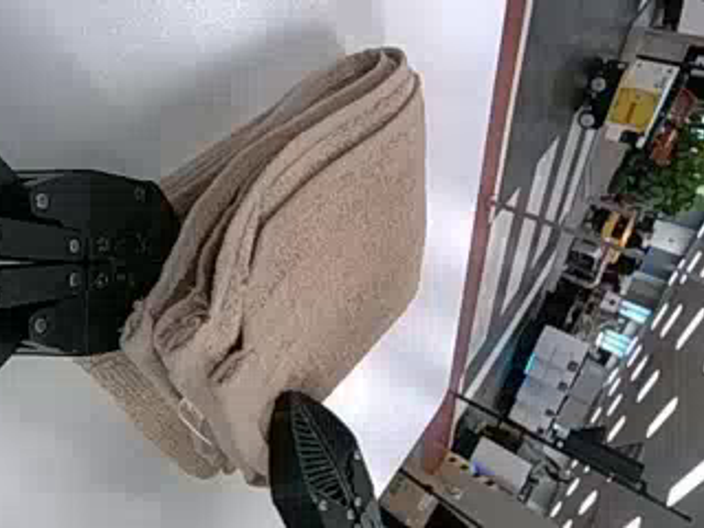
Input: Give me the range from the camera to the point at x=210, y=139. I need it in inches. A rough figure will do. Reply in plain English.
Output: The point at x=210, y=139 appears at a camera distance of 10 inches.
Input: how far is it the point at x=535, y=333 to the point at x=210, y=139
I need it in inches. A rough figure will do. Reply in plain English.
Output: The distance separating the point at x=535, y=333 and the point at x=210, y=139 is roughly 260 inches.
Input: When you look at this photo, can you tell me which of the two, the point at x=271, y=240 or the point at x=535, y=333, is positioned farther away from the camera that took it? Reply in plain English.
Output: Ranking the point at x=271, y=240 and the point at x=535, y=333 by depth, the farther comes out as the point at x=535, y=333.
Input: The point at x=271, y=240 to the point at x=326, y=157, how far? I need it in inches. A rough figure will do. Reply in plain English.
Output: The distance separating the point at x=271, y=240 and the point at x=326, y=157 is roughly 2 inches.
